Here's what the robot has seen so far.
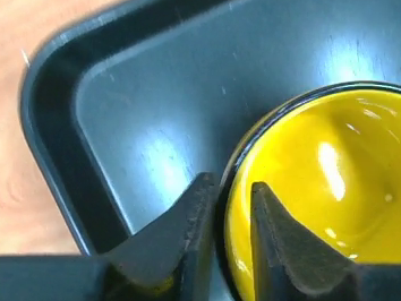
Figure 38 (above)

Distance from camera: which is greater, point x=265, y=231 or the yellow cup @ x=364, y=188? the yellow cup @ x=364, y=188
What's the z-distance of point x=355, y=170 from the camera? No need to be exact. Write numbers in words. eighteen centimetres
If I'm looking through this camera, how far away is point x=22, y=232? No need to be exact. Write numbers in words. twenty-three centimetres
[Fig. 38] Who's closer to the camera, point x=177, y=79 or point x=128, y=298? point x=128, y=298
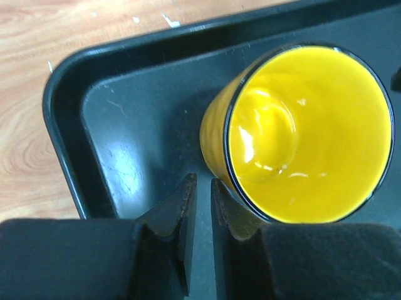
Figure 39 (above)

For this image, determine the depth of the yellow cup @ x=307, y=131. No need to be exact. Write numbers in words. seventeen centimetres
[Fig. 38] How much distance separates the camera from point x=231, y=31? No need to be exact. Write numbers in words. twenty-one centimetres
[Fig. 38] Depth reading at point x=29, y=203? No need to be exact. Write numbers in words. twenty-three centimetres
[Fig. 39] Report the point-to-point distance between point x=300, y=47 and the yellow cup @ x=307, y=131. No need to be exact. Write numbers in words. seven centimetres
